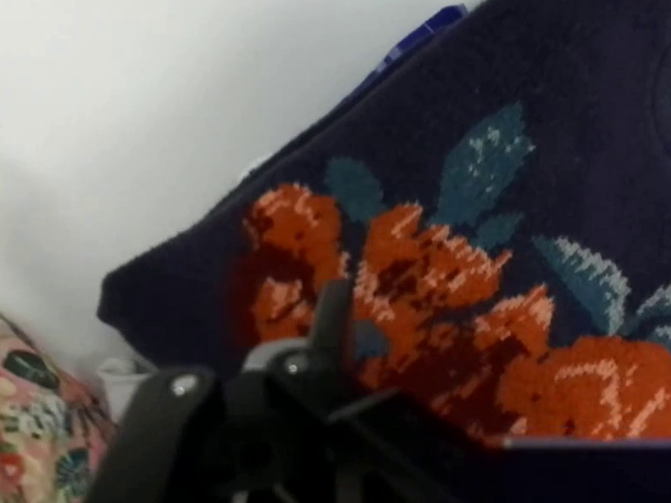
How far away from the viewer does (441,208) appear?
0.292 metres

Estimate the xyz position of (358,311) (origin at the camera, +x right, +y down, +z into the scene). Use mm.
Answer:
(11, 28, 297)

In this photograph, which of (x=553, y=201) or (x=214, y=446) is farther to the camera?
(x=553, y=201)

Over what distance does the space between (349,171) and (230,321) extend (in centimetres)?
9.4

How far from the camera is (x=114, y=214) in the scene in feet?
1.453

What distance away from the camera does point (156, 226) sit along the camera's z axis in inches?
17.52

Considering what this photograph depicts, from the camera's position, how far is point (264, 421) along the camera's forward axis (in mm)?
115

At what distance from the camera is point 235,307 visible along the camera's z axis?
313mm

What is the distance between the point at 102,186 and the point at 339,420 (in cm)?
38.4

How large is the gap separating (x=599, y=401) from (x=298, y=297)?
155mm

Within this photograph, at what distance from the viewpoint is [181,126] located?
42.9cm

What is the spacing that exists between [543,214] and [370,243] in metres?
0.085

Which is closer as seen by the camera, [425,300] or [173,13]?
[425,300]

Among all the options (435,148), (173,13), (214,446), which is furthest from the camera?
(173,13)

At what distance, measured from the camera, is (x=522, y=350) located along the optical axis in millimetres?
304

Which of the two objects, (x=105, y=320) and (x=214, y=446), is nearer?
(x=214, y=446)

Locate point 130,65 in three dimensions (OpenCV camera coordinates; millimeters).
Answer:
(-132, -122, 420)

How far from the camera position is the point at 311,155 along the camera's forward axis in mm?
309

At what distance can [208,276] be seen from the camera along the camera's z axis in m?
0.316

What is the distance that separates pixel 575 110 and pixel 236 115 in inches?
9.00

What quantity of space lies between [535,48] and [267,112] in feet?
0.654

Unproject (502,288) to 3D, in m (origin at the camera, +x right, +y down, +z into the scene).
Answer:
(0.081, 0.018, 0.296)

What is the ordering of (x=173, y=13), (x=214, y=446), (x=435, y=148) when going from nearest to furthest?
(x=214, y=446), (x=435, y=148), (x=173, y=13)
